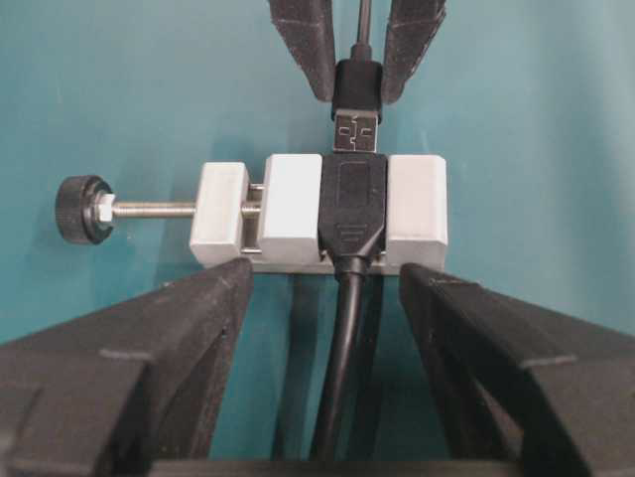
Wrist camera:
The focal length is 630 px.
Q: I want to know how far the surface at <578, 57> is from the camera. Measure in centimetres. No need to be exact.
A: Roughly 20 cm from the viewpoint.
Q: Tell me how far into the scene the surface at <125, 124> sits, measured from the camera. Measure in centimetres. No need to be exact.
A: Roughly 20 cm from the viewpoint.
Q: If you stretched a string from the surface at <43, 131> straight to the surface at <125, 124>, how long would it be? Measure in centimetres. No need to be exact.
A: Somewhere around 3 cm.
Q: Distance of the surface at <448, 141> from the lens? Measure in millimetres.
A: I'd say 189 mm.
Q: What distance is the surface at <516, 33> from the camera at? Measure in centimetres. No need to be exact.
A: I'd say 20 cm.
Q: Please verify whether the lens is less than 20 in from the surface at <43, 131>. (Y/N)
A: Y
